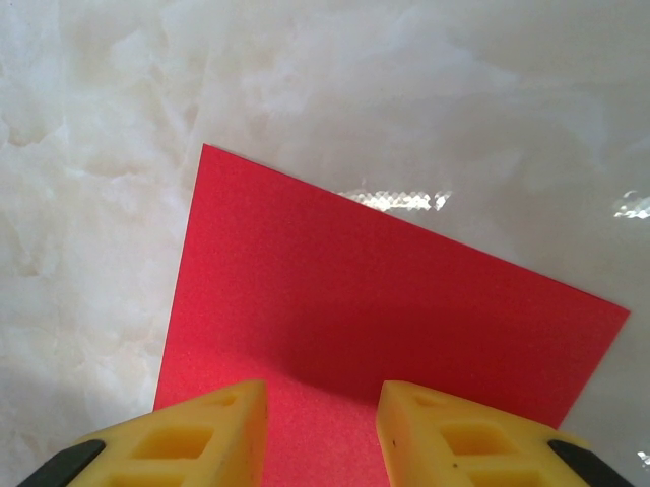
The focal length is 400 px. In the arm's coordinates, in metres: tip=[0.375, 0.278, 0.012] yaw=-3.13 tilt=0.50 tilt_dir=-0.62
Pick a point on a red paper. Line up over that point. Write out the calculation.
Red paper: at (317, 294)
Going straight down, the gripper lands at: (332, 392)
Gap right in the picture ≈ -0.003 m
Gap up in the picture ≈ 0.024 m
Picture right, in the arm's axes = (cos(yaw), sin(yaw)) = (cos(-3.13), sin(-3.13)) = (-1.000, -0.012)
Picture up, in the arm's axes = (-sin(yaw), cos(yaw)) = (0.012, -1.000)
Move = gap right · picture right + gap up · picture up = -0.003 · (-1.000, -0.012) + 0.024 · (0.012, -1.000) = (0.003, -0.024) m
Target = tip + move = (0.375, 0.278) + (0.003, -0.024) = (0.378, 0.254) m
Distance to move = √(0.003² + (-0.024)²) = 0.024 m
Already lined up (within 0.02 m)? 0.024 ≥ 0.02, so no
